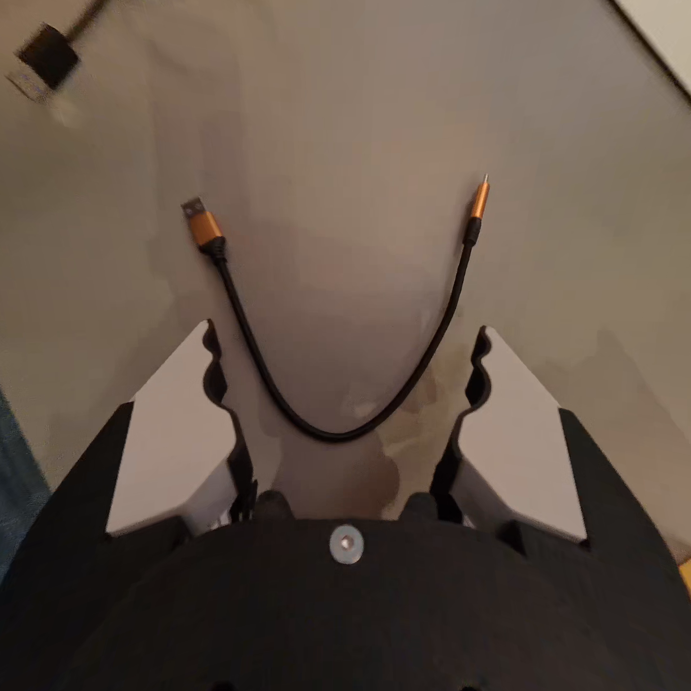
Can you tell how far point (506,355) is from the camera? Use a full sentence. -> Point (506,355) has a depth from the camera of 4.1 inches.
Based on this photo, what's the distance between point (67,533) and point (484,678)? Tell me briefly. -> Straight-line distance, point (67,533) to point (484,678): 2.8 inches.
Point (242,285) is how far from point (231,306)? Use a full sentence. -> The vector from point (231,306) to point (242,285) has a length of 0.5 inches.
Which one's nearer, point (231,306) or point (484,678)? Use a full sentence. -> Checking point (231,306) against point (484,678), the one with less depth is point (484,678).
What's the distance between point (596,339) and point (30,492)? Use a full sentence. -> Going straight from point (596,339) to point (30,492) covers 14.0 inches.
